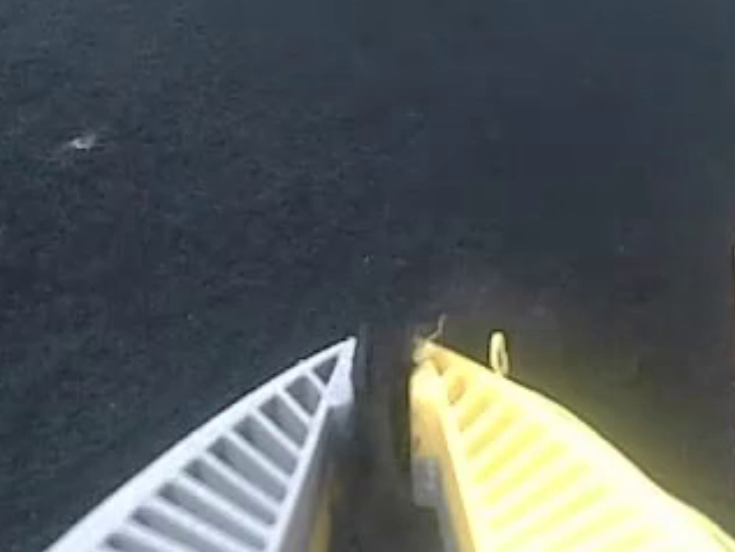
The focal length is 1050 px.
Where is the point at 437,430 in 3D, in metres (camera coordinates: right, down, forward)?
(0.008, 0.018, 0.125)

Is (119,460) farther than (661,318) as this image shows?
No

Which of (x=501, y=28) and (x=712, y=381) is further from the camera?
(x=501, y=28)

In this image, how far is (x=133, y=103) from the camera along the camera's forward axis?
0.304 metres

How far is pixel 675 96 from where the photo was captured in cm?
35.2

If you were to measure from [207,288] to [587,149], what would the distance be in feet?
0.428

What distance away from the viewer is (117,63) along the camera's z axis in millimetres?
313

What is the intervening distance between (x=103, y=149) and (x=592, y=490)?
21.5 centimetres

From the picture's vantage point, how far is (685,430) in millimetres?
260

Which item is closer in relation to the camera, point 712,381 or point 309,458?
point 309,458

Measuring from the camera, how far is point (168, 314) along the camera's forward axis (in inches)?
10.17

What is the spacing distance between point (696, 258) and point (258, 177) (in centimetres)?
12.8

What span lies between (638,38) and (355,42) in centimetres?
10.8

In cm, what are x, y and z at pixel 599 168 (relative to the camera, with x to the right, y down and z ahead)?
(7.2, -3.3, 32.0)

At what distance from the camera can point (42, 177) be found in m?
0.280

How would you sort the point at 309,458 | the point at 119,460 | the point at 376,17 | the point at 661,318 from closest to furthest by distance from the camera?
the point at 309,458
the point at 119,460
the point at 661,318
the point at 376,17

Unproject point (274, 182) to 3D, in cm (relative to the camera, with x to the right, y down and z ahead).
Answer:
(-2.5, -2.6, 29.3)

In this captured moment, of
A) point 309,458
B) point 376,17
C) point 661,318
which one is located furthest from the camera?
point 376,17

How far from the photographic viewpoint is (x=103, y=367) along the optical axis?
246 mm

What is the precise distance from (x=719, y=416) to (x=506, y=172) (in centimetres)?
9.4

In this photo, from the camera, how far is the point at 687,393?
268 millimetres

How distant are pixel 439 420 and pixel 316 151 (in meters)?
0.187

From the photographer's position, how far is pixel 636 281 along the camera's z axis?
0.290 metres
